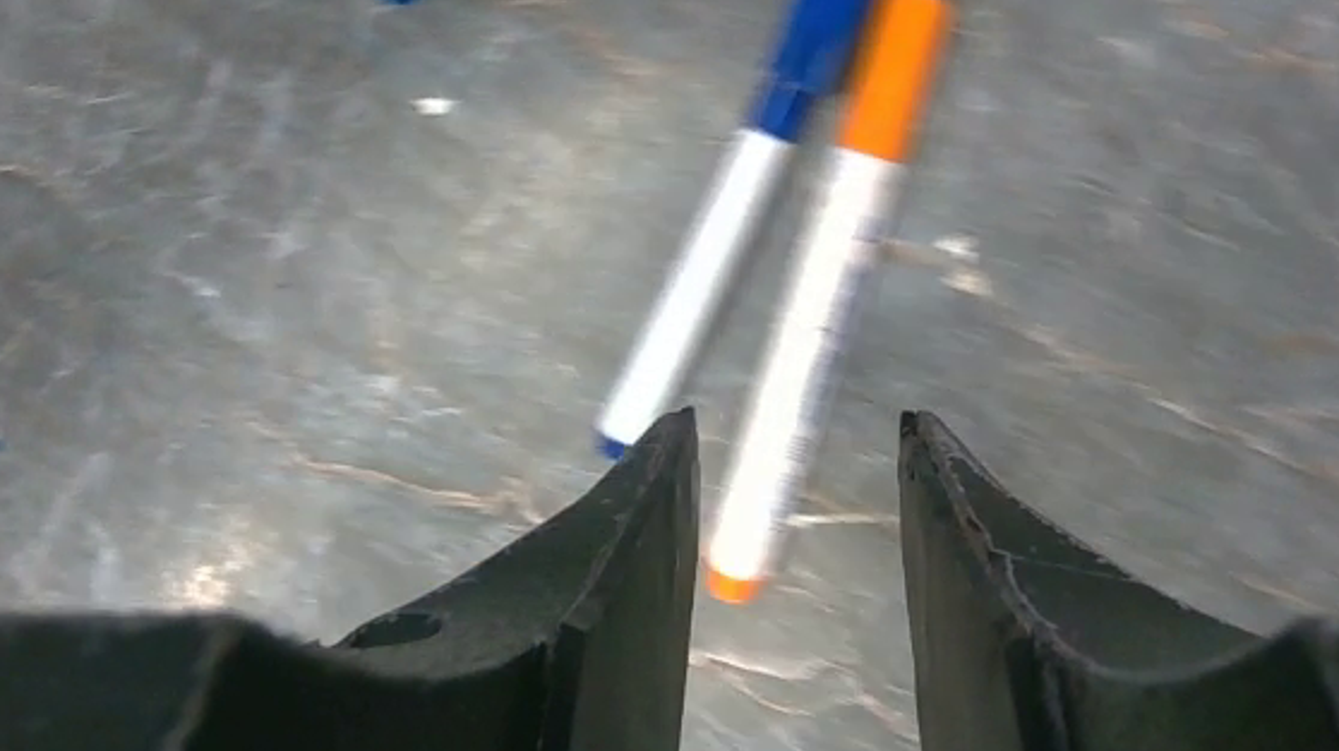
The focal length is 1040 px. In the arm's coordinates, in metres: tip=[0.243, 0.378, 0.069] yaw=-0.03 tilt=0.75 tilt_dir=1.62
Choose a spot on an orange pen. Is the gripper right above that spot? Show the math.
Orange pen: at (831, 277)
Going straight down, the gripper lands at: (823, 362)
Offset right in the image: about 0.001 m
Offset up in the image: about 0.017 m
Image right, in the arm's axes = (cos(yaw), sin(yaw)) = (cos(-0.03), sin(-0.03)) = (1.000, -0.030)
Image up, in the arm's axes = (-sin(yaw), cos(yaw)) = (0.030, 1.000)
Move = offset right * image right + offset up * image up = 0.001 * (1.000, -0.030) + 0.017 * (0.030, 1.000) = (0.002, 0.017) m
New position = tip + move = (0.243, 0.378) + (0.002, 0.017) = (0.245, 0.395) m
Distance to move = sqrt(0.002^2 + 0.017^2) = 0.017 m
Lined up (within 0.02 m)? 0.017 < 0.02, so yes
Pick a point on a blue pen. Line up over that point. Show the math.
Blue pen: at (723, 229)
Going straight down, the gripper lands at: (823, 362)
Offset right in the image: about -0.019 m
Offset up in the image: about 0.025 m
Image right, in the arm's axes = (cos(yaw), sin(yaw)) = (cos(-0.03), sin(-0.03)) = (1.000, -0.030)
Image up, in the arm's axes = (-sin(yaw), cos(yaw)) = (0.030, 1.000)
Move = offset right * image right + offset up * image up = -0.019 * (1.000, -0.030) + 0.025 * (0.030, 1.000) = (-0.018, 0.026) m
New position = tip + move = (0.243, 0.378) + (-0.018, 0.026) = (0.225, 0.404) m
Distance to move = sqrt((-0.018)^2 + 0.026^2) = 0.032 m
Already lined up (within 0.02 m)? 0.032 >= 0.02, so no
